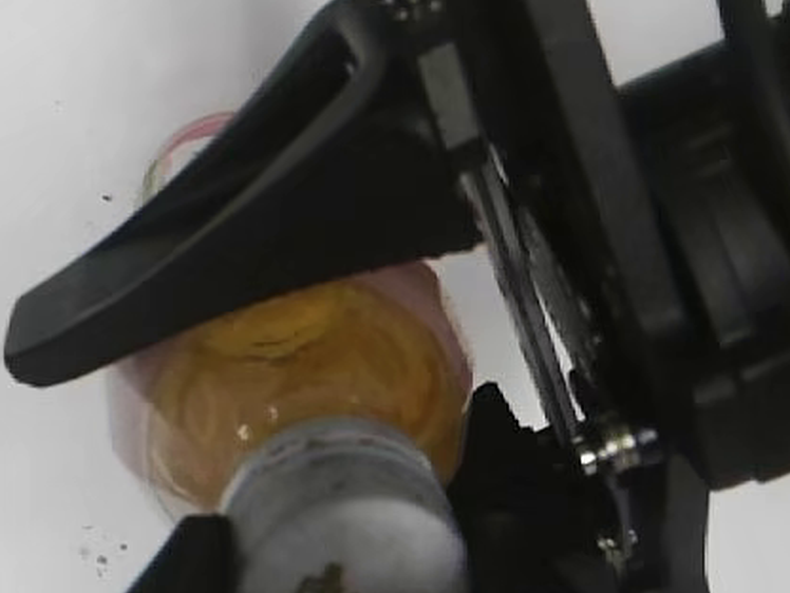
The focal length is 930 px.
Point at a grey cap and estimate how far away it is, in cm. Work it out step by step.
Pixel: (346, 586)
Edges: (239, 571), (463, 548)
Apparent size = √((463 - 239)² + (571 - 548)²) = 225 px
Physical size ≈ 2.7 cm
Distance = focal length · physical size / apparent size = 930 · 2.7 / 225 = 11.2 cm
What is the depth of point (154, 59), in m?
0.284
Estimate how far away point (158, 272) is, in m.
0.132
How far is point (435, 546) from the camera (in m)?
0.109
